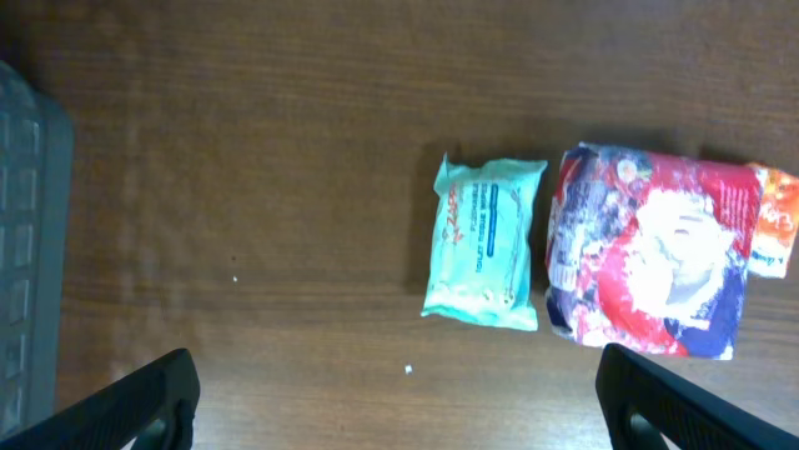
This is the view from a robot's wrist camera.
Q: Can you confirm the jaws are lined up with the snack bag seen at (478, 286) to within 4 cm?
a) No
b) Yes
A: a
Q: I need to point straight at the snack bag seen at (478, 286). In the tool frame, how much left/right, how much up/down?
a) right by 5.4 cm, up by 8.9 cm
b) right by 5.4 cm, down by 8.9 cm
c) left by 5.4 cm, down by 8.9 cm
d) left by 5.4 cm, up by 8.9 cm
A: b
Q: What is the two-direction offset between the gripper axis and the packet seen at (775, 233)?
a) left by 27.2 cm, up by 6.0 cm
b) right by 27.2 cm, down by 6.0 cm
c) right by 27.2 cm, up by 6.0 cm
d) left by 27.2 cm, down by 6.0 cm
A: b
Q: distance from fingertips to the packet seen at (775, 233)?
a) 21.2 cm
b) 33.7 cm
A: b
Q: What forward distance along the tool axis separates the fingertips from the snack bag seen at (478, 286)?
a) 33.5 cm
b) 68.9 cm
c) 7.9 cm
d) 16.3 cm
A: d
